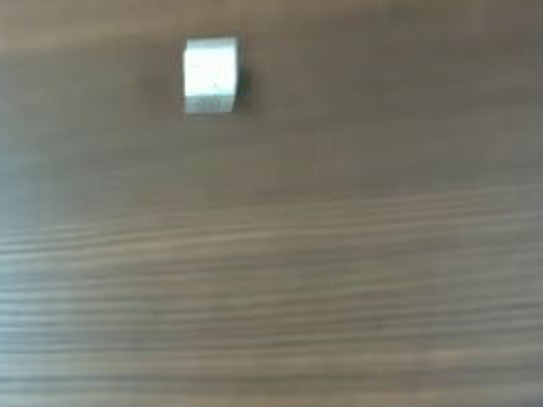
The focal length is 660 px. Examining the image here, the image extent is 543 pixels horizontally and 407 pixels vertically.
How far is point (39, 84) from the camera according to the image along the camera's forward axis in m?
0.425

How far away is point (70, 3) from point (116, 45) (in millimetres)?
45

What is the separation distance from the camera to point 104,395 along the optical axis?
384mm

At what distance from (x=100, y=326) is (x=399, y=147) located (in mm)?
217

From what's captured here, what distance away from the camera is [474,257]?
16.97 inches

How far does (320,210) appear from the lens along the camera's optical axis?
1.400 feet

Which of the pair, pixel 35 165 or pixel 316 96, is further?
pixel 316 96

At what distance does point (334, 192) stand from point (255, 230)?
55mm

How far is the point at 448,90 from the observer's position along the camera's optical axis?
455 mm

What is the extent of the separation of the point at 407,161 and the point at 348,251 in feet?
0.221

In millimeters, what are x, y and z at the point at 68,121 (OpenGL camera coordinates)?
(-132, 55, -421)

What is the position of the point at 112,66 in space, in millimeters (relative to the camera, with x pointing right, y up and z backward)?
(-105, 91, -433)

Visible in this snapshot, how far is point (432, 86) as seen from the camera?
17.87 inches

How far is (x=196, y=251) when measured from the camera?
0.411 metres

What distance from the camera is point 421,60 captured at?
0.458m

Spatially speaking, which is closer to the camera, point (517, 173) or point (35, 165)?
point (35, 165)

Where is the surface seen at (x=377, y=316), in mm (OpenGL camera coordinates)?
(61, -69, -416)

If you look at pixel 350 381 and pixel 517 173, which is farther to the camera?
pixel 517 173

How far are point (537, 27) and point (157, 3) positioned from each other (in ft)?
0.790

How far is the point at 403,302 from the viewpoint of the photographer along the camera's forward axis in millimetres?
420
